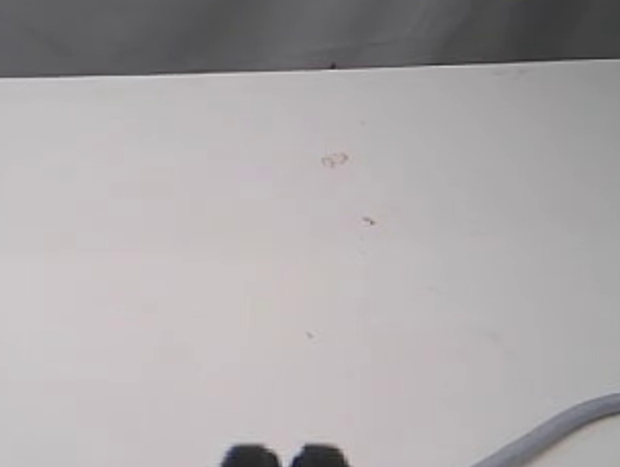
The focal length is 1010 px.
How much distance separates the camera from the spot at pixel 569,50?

Approx. 1010mm

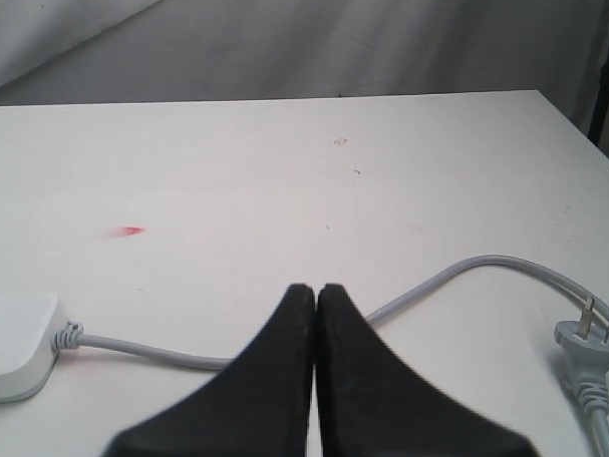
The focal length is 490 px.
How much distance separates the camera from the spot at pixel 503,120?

Approx. 587mm

